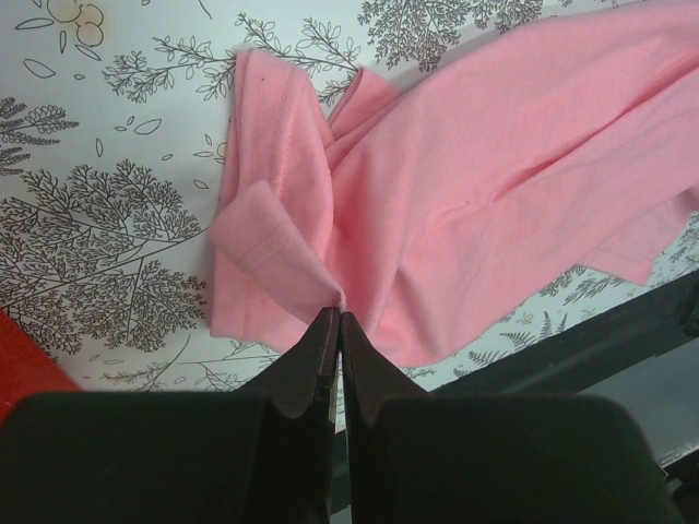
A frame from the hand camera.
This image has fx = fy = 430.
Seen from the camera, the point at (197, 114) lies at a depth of 17.5 cm.
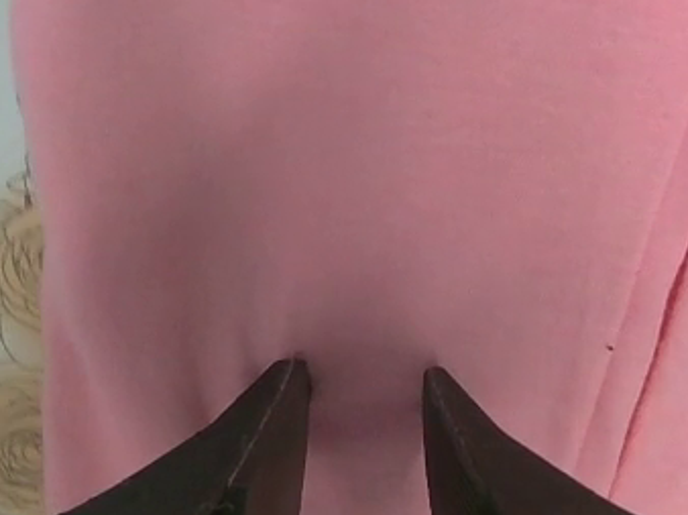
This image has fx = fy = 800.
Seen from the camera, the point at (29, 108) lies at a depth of 12.9 cm.
